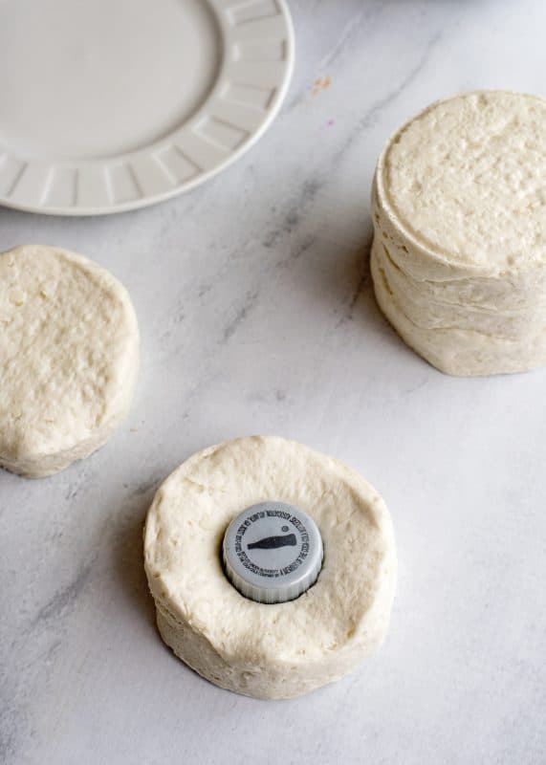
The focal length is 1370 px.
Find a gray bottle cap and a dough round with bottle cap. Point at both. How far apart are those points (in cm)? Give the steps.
Gray bottle cap: at (273, 552), depth ≈ 39.3 cm
Dough round with bottle cap: at (250, 623), depth ≈ 38.6 cm
Difference in the image plane ≈ 2.0 cm
Depth difference = 39.3 - 38.6 = 0.7 cm
Total distance = √(difference in the image plane² + depth difference²) = √(2.0² + 0.7²) = 2.1 cm
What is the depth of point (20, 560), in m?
0.423
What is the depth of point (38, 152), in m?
0.494
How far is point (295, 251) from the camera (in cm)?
48.5
